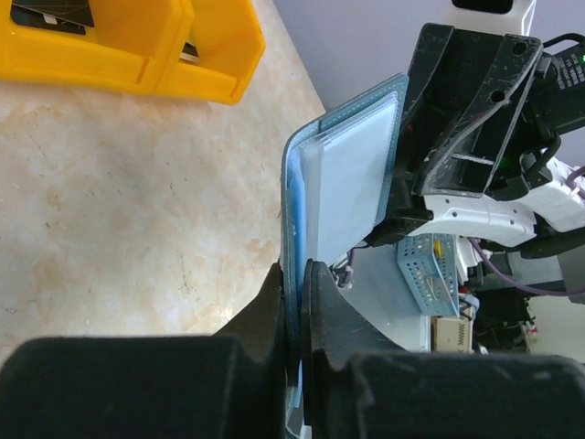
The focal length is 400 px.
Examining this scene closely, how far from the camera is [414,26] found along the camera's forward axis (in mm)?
646

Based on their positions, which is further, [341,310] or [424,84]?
[424,84]

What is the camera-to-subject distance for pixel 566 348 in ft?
12.504

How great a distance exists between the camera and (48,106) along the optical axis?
0.264m

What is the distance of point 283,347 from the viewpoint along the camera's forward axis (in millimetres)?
75

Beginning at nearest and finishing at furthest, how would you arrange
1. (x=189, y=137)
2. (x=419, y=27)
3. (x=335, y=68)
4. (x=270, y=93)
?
(x=189, y=137) → (x=270, y=93) → (x=419, y=27) → (x=335, y=68)

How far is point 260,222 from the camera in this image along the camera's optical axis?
451mm

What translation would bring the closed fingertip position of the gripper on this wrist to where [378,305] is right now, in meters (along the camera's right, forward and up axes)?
(0.154, 0.564, -0.136)

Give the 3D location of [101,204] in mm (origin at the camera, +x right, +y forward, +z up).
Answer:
(-135, 282, 11)

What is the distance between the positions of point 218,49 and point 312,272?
1.095ft

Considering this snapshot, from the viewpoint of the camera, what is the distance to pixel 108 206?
0.940ft

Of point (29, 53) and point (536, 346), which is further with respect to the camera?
point (536, 346)

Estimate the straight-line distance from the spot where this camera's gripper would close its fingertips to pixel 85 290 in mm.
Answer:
177

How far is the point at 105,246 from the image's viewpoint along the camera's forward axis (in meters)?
0.277

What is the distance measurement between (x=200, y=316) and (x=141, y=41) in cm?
22.1

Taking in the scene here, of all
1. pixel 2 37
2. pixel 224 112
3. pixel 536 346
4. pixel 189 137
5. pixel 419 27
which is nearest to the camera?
pixel 2 37

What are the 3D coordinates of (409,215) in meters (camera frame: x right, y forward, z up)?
(0.139, 0.468, 0.005)

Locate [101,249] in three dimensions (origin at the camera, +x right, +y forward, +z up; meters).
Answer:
(-0.131, 0.274, -0.020)

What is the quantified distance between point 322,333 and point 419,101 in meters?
0.214

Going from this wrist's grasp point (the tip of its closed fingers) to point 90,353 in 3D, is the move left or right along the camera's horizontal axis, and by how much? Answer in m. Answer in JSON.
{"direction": "left", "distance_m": 0.021}

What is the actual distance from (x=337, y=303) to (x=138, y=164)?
0.859 ft

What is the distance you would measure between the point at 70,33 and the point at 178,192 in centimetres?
14.1

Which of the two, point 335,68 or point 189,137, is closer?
point 189,137

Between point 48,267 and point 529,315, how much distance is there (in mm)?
4705

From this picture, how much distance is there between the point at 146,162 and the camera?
0.327 m

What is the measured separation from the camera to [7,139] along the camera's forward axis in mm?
237

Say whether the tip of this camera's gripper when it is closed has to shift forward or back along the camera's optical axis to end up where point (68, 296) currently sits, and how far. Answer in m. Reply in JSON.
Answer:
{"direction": "forward", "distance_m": 0.098}
